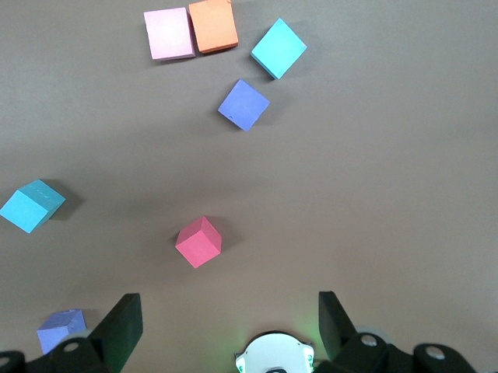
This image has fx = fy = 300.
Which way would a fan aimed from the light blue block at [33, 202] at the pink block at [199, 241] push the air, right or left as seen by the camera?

right

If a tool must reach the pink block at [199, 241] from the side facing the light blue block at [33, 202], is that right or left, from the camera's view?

left

